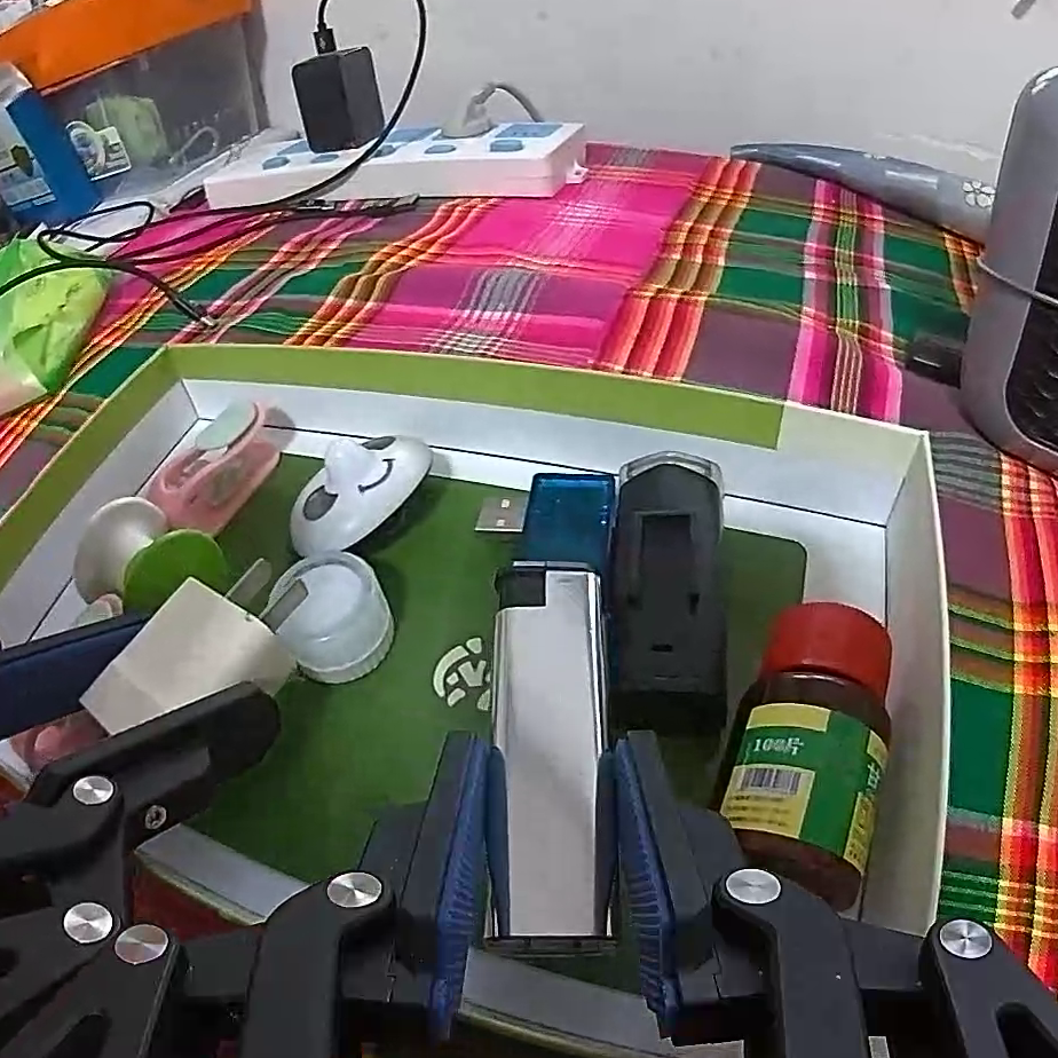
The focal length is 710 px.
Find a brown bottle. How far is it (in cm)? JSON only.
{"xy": [811, 731], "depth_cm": 11.2}
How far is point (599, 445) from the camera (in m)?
0.188
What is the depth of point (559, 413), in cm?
18.5
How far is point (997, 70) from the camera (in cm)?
33.5
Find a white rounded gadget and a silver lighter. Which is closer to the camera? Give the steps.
White rounded gadget: pixel (365, 483), depth ~ 17.1 cm
Silver lighter: pixel (550, 835), depth ~ 11.3 cm
Depths: 11.3 < 17.1
Closer: silver lighter
